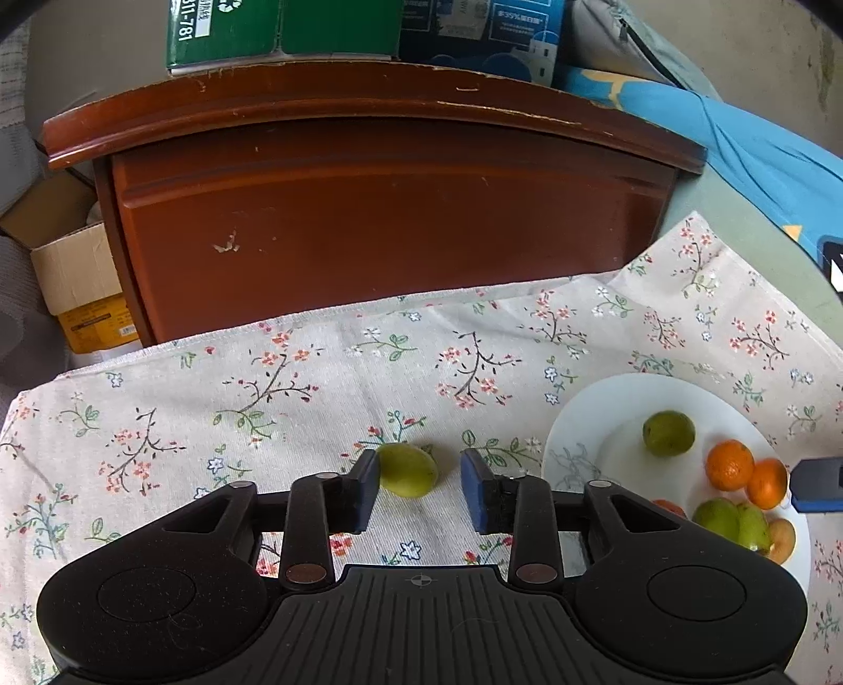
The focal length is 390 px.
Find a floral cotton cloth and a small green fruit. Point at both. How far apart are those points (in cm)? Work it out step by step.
Floral cotton cloth: pixel (109, 446), depth ≈ 16.7 cm
Small green fruit: pixel (408, 469), depth ≈ 16.2 cm
Offset in the image plane ≈ 17.1 cm
Depth offset = 16.7 - 16.2 = 0.5 cm
Total distance = sqrt(offset in the image plane^2 + depth offset^2) = sqrt(17.1^2 + 0.5^2) = 17.1 cm
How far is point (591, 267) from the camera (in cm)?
33.0
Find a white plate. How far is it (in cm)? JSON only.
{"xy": [595, 433], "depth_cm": 20.5}
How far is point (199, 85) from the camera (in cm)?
12.1
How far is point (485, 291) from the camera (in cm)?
29.3
